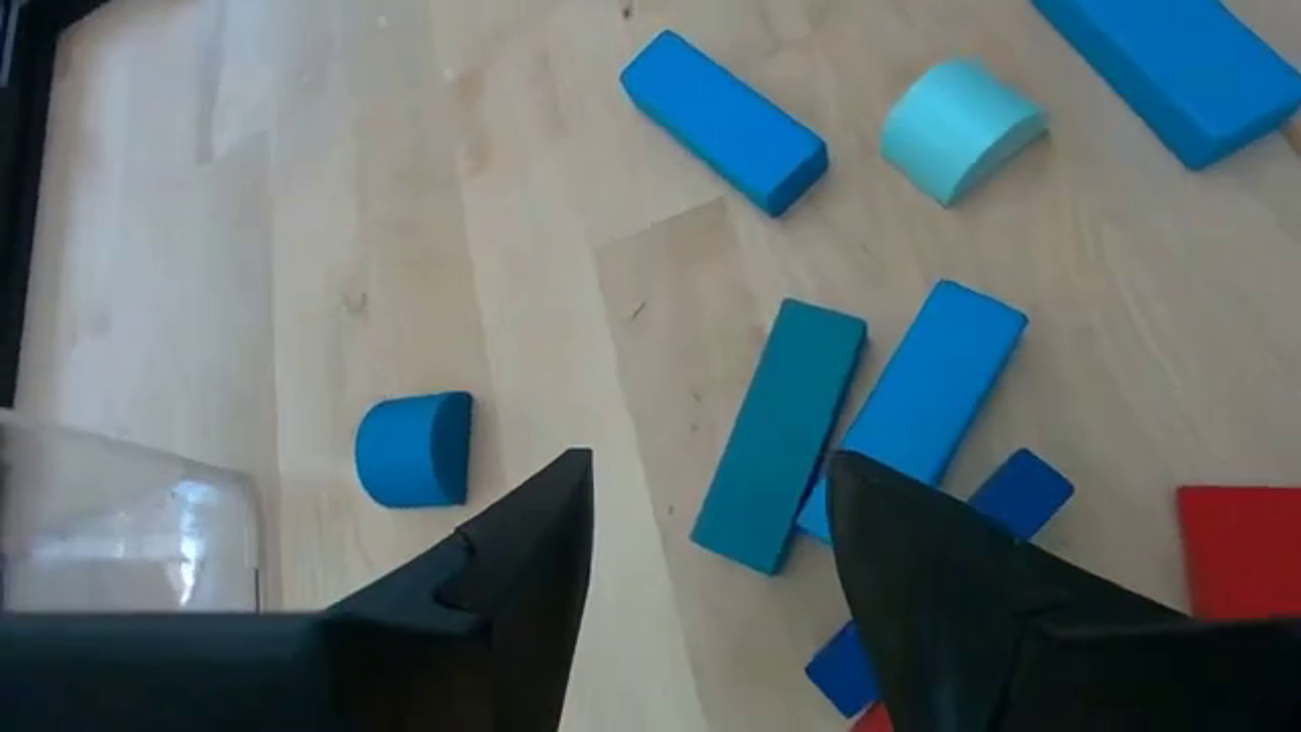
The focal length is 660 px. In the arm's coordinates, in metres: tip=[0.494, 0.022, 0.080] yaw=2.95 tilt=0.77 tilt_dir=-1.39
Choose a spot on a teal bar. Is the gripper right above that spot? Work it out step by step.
Teal bar: pixel (779, 432)
Where the gripper would land: (784, 533)
Error right in the image ≈ 0.001 m
Error up in the image ≈ 0.027 m
Image right, in the arm's axes = (cos(yaw), sin(yaw)) = (cos(2.95), sin(2.95)) = (-0.982, 0.190)
Image up, in the arm's axes = (-sin(yaw), cos(yaw)) = (-0.190, -0.982)
Move = error right · image right + error up · image up = 0.001 · (-0.982, 0.190) + 0.027 · (-0.190, -0.982) = (-0.006, -0.026) m
Goal = tip + move = (0.494, 0.022) + (-0.006, -0.026) = (0.488, -0.004) m
Distance to move = √((-0.006)² + (-0.026)²) = 0.027 m
Lined up (within 0.02 m)? 0.027 ≥ 0.02, so no
